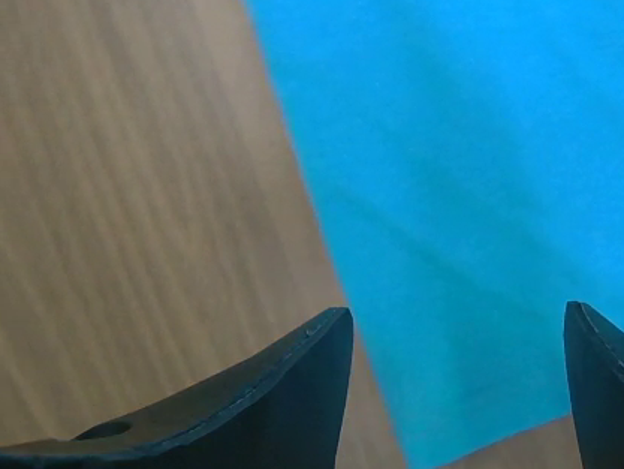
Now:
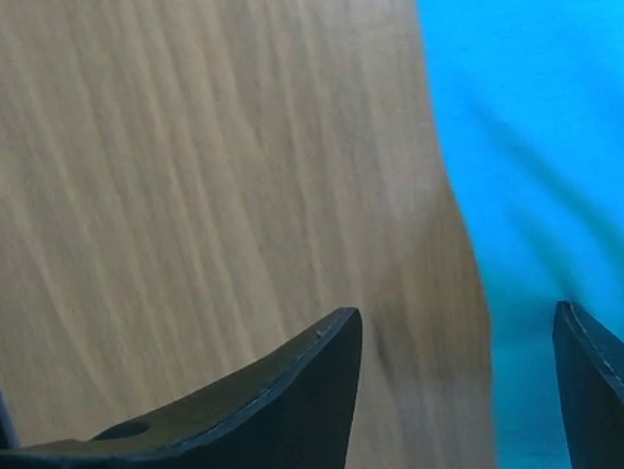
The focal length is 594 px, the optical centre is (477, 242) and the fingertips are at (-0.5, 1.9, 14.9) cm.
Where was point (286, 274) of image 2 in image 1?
[220, 333]
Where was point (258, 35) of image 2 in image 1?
[179, 169]
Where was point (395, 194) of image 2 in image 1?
[297, 268]
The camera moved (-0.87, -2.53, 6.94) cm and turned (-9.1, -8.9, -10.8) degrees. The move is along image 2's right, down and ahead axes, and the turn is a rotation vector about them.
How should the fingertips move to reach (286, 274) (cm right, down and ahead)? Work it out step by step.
Match in image 1: (220, 333)
Lens distortion: small
Corrected for the turn = (220, 333) rotated by (9.1, 8.9, 10.8) degrees = (321, 198)
Disparity in y = 198 - 274 = -76 px
Pixels from centre = 198 - 242 = -44 px
Depth = (focal length * move down - pixels from centre * move ahead) / disparity = (594 * (-2.53) - (-44) * 6.94) / (-76) = (-1502.82 - (-305.36)) / (-76) = -1197.46 / (-76) = 15.8 cm
Right of the camera = (x - centre x) * depth / focal length = (286 - 477) * 15.8 / 594 = -5.1 cm
Down from the camera = (y - centre y) * depth / focal length = (274 - 242) * 15.8 / 594 = 0.9 cm
Offset = (right, down, depth) - fingertips = (-5.1, 0.9, 15.8) - (-0.5, 1.9, 14.9) = (-4.6, -1.0, 0.9) cm
Between the fingers? maybe
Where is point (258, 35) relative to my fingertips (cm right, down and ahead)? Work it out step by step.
Match in image 1: (179, 169)
Lens distortion: small
Corrected for the turn = (179, 169) rotated by (9.1, 8.9, 10.8) degrees = (304, 33)
Disparity in x = 304 - 258 = 46 px
Pixels from centre = 304 - 477 = -173 px
Depth = (focal length * move right - pixels from centre * move ahead) / disparity = (594 * (-0.87) - (-173) * 6.94) / 46 = (-516.78 - (-1200.62)) / 46 = 683.84 / 46 = 14.9 cm
Right of the camera = (x - centre x) * depth / focal length = (258 - 477) * 14.9 / 594 = -5.5 cm
Down from the camera = (y - centre y) * depth / focal length = (35 - 242) * 14.9 / 594 = -5.2 cm
Offset = (right, down, depth) - fingertips = (-5.5, -5.2, 14.9) - (-0.5, 1.9, 14.9) = (-5.0, -7.1, 0.0) cm
Between the fingers? no
